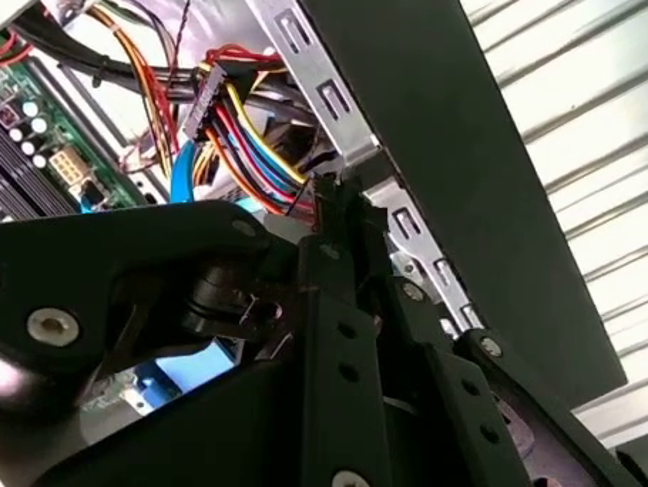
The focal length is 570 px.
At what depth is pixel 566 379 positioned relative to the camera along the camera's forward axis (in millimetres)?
214

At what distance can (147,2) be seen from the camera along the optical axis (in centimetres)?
30.0

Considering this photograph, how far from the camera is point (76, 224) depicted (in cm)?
8.6

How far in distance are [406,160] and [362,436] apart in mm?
114

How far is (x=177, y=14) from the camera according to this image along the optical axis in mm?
306

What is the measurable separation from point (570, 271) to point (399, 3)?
10.5 cm

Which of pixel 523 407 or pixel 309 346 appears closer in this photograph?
pixel 309 346

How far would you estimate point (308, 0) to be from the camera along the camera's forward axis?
0.15 meters

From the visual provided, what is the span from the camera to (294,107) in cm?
26.4

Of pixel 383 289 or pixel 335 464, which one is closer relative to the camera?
pixel 335 464

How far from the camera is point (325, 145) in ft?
0.98

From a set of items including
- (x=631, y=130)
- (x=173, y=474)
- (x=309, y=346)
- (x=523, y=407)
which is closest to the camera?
(x=173, y=474)

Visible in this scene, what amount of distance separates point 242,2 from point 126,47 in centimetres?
8.3

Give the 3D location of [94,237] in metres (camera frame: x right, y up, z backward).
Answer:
(-0.036, 0.001, -0.086)

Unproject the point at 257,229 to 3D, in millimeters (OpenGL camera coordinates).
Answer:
(-13, 3, -113)

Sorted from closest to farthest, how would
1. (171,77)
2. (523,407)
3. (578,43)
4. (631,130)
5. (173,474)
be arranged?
(173,474)
(523,407)
(171,77)
(578,43)
(631,130)

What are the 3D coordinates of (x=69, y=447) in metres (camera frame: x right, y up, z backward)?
(-0.032, -0.025, -0.068)

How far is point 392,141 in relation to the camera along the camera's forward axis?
170 millimetres

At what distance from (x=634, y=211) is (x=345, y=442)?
1.232 feet

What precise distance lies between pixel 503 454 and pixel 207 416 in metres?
0.04

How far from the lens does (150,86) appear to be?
0.829 ft

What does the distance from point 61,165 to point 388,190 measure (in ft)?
0.73

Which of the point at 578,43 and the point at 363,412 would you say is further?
the point at 578,43
